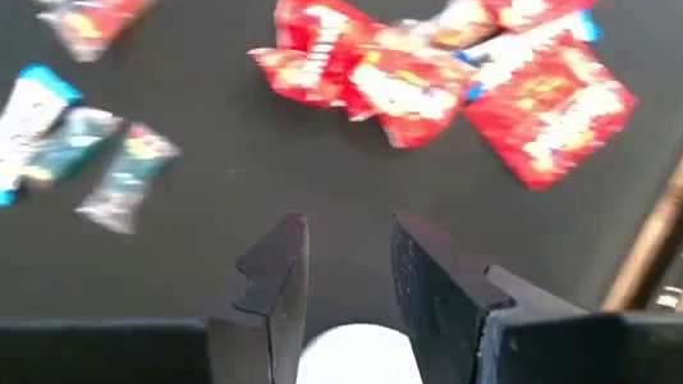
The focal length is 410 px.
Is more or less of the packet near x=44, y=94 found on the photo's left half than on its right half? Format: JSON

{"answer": "more"}

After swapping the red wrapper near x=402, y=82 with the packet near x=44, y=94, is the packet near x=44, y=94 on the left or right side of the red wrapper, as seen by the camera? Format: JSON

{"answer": "right"}

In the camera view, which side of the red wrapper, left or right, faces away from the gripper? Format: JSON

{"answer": "right"}

